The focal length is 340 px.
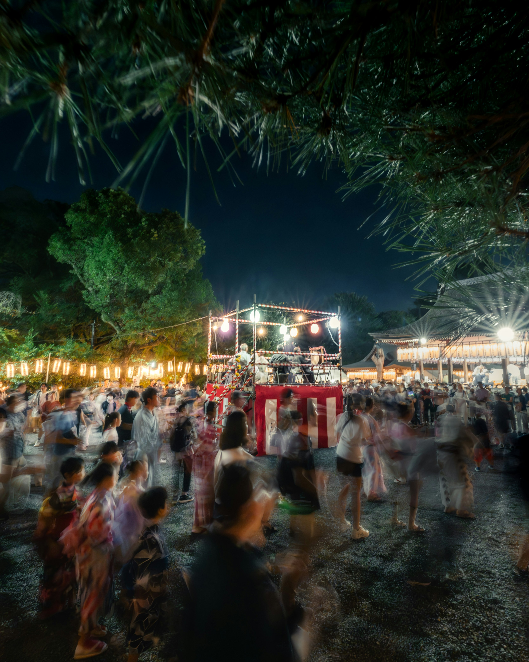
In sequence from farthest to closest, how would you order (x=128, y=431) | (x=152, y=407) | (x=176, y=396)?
(x=176, y=396) > (x=128, y=431) > (x=152, y=407)

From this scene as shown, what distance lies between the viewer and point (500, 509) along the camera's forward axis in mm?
5494

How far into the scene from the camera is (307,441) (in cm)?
398

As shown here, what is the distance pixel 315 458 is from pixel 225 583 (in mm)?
8553

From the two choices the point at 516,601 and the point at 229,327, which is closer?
the point at 516,601

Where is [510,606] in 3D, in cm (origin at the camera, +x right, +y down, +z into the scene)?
(224, 252, 298)

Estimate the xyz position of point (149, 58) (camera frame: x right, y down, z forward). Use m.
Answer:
(-0.47, -1.12, 1.48)

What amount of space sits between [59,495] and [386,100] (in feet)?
13.7

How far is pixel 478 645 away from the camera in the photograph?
2.53 meters

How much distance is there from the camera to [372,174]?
2.98m

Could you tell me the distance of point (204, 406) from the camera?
8.35m

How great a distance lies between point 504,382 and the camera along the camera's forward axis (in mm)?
17729

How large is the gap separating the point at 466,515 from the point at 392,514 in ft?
3.59

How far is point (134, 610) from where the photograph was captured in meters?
2.40

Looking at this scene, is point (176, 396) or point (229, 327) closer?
point (176, 396)

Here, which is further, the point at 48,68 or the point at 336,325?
the point at 336,325

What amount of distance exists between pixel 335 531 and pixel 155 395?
3336mm

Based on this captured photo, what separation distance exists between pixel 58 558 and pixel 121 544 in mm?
693

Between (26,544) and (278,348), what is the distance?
399 inches

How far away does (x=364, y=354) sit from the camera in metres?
50.6

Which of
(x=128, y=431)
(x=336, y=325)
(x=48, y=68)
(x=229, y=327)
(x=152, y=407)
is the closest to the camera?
(x=48, y=68)

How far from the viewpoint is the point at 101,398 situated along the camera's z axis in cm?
1235

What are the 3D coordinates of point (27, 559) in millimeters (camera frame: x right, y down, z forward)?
(-2893, 2792, 4172)
